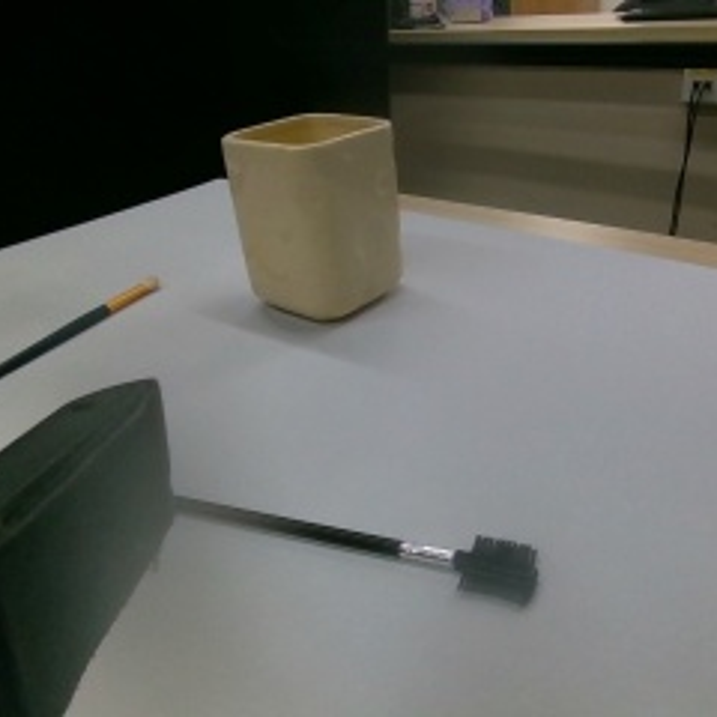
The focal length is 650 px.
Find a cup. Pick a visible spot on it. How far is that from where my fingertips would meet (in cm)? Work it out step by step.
Where the fingertips would meet: pixel (474, 407), depth ≈ 11.2 cm
Cup: pixel (312, 171), depth ≈ 35.1 cm
Forward = object depth - fingertip depth = 35.1 - 11.2 = 23.9 cm
Right of the fingertips ≈ -6.8 cm
Down from the fingertips ≈ -11.0 cm
Distance = √(forward² + right² + down²) = √(23.9² + (-6.8)² + (-11.0)²) = 27.2 cm
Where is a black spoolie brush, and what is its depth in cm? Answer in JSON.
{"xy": [497, 569], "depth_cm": 22.4}
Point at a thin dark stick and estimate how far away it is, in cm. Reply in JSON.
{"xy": [144, 288], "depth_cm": 46.2}
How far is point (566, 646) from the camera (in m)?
0.201
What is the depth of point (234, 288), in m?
0.464
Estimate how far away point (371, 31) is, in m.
1.158
